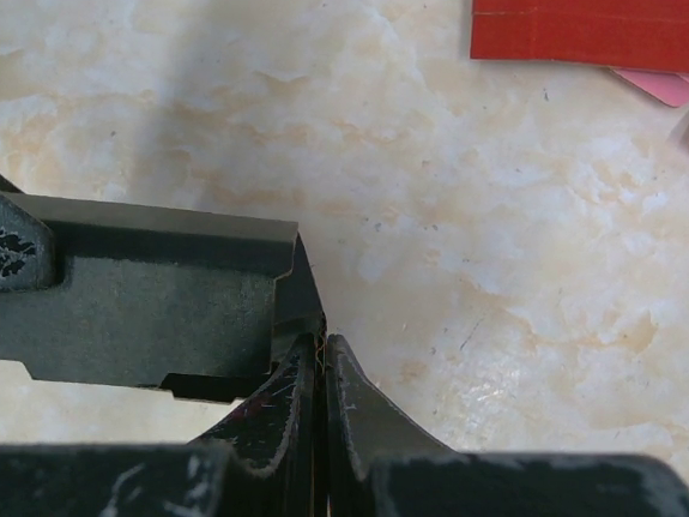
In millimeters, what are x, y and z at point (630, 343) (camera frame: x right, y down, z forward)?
(140, 42, 254)

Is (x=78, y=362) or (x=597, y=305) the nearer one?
(x=78, y=362)

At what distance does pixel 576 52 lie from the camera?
0.241 m

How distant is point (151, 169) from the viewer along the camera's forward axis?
0.862ft

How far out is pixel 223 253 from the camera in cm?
11.5

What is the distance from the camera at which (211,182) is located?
0.262 metres

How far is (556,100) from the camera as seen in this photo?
0.845 feet

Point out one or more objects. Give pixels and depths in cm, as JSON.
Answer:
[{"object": "box", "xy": [128, 296], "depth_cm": 11.4}]

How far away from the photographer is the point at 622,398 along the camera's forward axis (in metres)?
0.253

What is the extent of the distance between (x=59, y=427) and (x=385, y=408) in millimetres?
237

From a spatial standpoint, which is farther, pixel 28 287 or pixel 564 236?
pixel 564 236

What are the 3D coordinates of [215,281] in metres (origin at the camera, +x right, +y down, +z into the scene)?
(-0.029, 0.005, 0.114)

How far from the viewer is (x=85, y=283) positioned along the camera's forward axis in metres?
0.113

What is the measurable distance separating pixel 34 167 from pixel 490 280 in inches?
9.42

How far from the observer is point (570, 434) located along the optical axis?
253mm

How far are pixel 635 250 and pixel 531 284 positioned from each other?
2.11 inches

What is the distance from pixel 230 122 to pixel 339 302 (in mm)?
106
